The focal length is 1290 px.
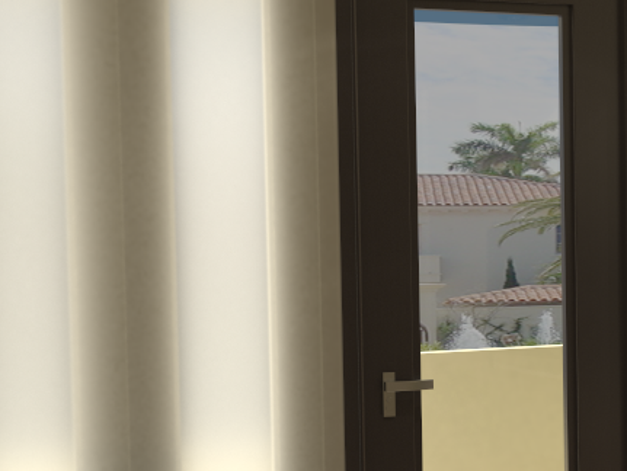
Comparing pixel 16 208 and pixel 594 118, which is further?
pixel 594 118

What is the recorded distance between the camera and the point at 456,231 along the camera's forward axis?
3873 mm

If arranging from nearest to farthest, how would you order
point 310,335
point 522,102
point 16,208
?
1. point 16,208
2. point 310,335
3. point 522,102

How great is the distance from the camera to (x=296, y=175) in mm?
3642

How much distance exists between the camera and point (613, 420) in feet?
13.1

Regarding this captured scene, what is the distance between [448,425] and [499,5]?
1.27 m

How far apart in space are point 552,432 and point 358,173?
3.35 ft

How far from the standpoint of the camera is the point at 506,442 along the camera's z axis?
154 inches

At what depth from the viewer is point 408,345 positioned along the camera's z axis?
12.4 ft

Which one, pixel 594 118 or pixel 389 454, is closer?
pixel 389 454

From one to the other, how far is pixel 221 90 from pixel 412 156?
24.2 inches

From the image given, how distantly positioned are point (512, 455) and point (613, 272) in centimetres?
65

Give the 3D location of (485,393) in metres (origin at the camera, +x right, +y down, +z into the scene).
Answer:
(0.52, 0.48, 3.89)

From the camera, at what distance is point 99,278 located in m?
3.46

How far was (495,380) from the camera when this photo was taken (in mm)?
3899

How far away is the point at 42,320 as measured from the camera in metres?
3.41

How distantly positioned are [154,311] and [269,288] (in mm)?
331

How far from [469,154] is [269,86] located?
0.67m

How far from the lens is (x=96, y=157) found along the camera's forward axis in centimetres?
347

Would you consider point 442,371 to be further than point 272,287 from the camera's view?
Yes

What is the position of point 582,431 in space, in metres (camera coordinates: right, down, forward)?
(0.83, 0.60, 3.95)

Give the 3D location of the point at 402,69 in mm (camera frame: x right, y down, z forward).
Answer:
(259, -482, 3801)

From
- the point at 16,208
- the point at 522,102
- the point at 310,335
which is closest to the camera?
the point at 16,208
